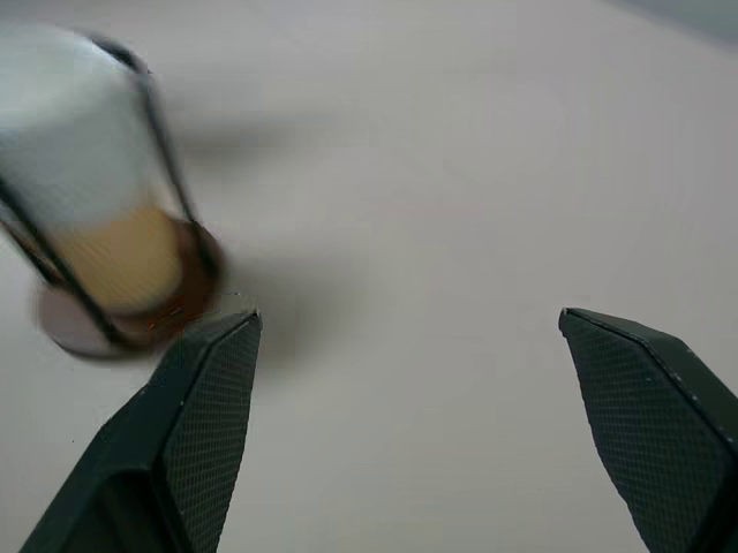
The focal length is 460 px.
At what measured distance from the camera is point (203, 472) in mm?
67

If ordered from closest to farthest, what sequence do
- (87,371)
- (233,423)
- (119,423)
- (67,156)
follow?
1. (119,423)
2. (233,423)
3. (67,156)
4. (87,371)

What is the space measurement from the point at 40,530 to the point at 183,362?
0.087ft

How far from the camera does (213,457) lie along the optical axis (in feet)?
0.235

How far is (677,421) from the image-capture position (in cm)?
6.5

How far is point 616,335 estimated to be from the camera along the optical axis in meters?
0.081

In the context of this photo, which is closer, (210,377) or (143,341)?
(210,377)

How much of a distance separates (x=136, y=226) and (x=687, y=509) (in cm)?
21.9

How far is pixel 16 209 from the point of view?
168mm

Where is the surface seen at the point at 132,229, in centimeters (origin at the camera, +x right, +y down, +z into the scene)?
(-10.7, -2.2, 21.0)

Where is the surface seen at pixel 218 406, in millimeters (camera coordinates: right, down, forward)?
(-24, 21, 74)

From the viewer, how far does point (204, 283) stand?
0.868 feet

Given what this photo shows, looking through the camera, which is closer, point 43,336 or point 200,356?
point 200,356

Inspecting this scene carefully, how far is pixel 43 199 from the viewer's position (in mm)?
171

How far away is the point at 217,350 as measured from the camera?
75 millimetres

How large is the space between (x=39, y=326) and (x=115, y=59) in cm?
16.0

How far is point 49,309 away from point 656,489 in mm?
290

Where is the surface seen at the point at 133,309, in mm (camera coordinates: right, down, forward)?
(-120, 17, 237)

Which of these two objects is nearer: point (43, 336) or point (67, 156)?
point (67, 156)

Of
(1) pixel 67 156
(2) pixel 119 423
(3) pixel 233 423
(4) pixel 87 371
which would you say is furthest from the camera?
(4) pixel 87 371

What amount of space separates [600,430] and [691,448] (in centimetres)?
2.5

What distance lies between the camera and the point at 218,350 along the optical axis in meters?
0.076

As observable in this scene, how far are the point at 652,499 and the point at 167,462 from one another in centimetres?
7.2
